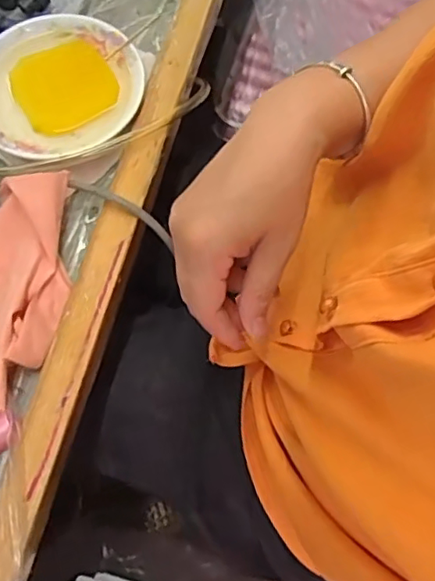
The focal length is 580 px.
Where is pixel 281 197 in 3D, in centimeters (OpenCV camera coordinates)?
(3.3, -4.8, 30.1)

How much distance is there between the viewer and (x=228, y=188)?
0.30m

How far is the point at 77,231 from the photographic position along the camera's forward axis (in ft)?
1.43

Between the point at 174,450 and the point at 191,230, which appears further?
the point at 174,450

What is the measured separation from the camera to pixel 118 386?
463 millimetres

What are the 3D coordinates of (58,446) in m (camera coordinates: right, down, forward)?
(-0.099, 0.096, 0.367)

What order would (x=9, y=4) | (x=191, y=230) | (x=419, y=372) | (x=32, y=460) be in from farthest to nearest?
(x=9, y=4) → (x=32, y=460) → (x=191, y=230) → (x=419, y=372)

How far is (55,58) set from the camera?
1.476 ft

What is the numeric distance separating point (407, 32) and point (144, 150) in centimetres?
19.7

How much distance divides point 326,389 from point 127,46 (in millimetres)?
307

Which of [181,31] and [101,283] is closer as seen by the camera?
[101,283]

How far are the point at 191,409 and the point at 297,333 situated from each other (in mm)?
120

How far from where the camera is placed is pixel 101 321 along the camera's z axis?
1.285 ft

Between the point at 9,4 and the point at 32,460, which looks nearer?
the point at 32,460

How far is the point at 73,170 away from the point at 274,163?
181 millimetres

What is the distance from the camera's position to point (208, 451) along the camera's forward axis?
45.0 cm

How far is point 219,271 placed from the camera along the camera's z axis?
0.31 m

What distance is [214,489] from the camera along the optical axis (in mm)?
450

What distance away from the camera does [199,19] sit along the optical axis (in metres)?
0.48

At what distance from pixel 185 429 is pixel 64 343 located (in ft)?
0.41

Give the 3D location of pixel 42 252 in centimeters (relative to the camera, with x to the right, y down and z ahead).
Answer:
(-12.5, -2.7, 41.3)

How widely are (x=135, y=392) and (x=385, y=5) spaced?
0.66m

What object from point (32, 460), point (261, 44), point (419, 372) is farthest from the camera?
point (261, 44)
